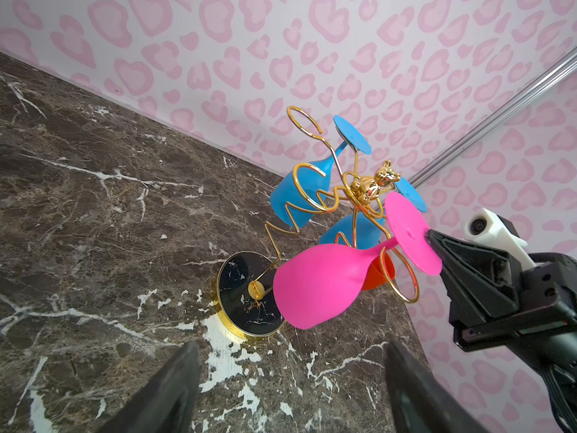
Give me the range from the camera to the surface at <459, 411>. A rough figure will do.

About 0.06 m

what is distance of the rack at <238, 277> to the camera
A rough figure will do.

About 0.45 m

In terms of distance to the camera, which is greater: the surface at <228, 44> or the surface at <166, 230>?

The surface at <228, 44>

The surface at <81, 176> vs the surface at <10, 235>, which is nearer the lens?

The surface at <10, 235>

Can you tell how far the surface at <110, 315> is from the camera? A rough figure will do.

About 0.33 m

